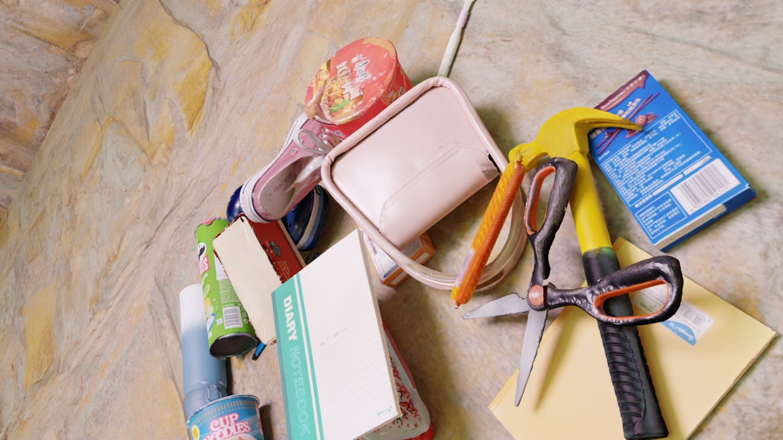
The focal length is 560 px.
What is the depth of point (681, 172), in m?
0.491
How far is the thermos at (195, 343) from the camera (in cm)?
86.6
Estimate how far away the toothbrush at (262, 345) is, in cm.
80.9
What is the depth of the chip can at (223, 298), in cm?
88.3
